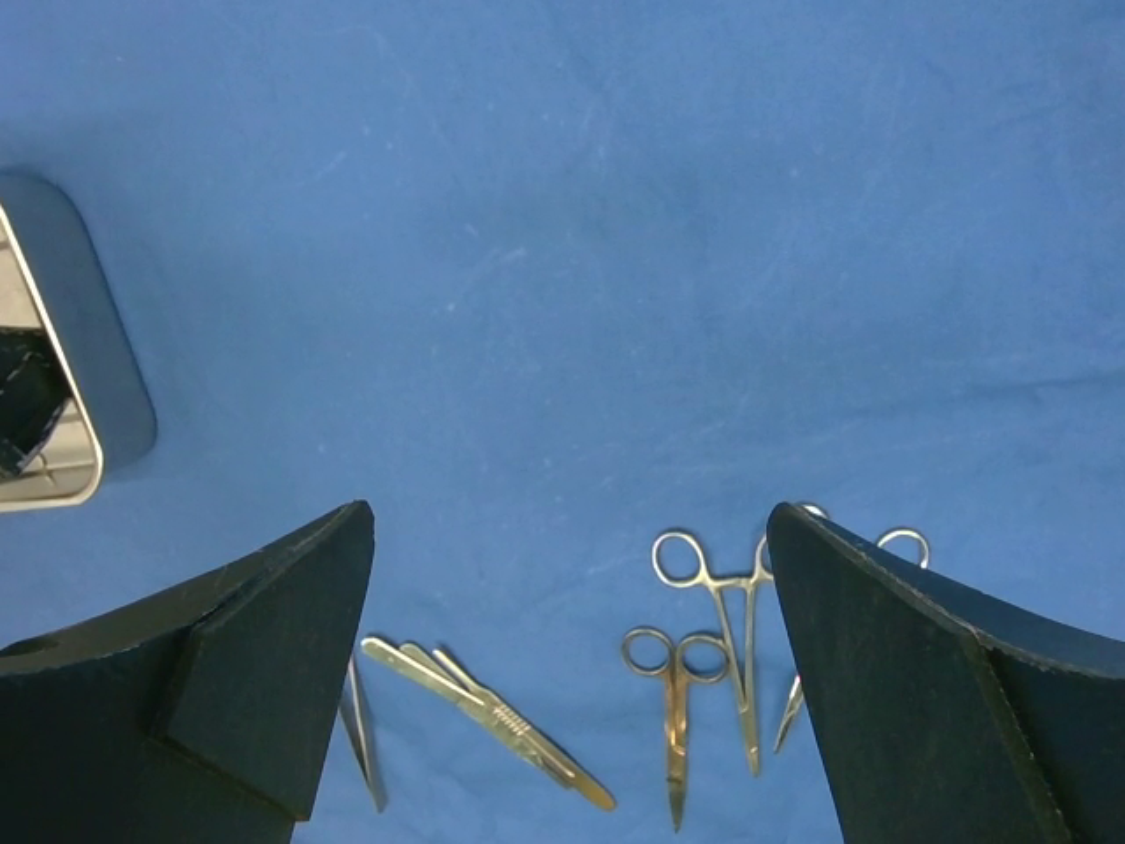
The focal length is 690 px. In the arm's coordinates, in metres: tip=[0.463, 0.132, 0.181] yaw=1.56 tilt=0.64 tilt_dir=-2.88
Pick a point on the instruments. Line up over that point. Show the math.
Instruments: pixel (704, 651)
Where the gripper would land: (646, 379)
Gap right in the picture ≈ 0.030 m
Gap up in the picture ≈ -0.133 m
Picture right, in the arm's axes = (cos(yaw), sin(yaw)) = (cos(1.56), sin(1.56)) = (0.011, 1.000)
Picture up, in the arm's axes = (-sin(yaw), cos(yaw)) = (-1.000, 0.011)
Move = gap right * picture right + gap up * picture up = 0.030 * (0.011, 1.000) + (-0.133) * (-1.000, 0.011) = (0.133, 0.029) m
Target = tip + move = (0.463, 0.132) + (0.133, 0.029) = (0.596, 0.161) m
Length of the move = sqrt(0.133^2 + 0.029^2) = 0.136 m
Lined up already (within 0.02 m)? 0.136 >= 0.02, so no
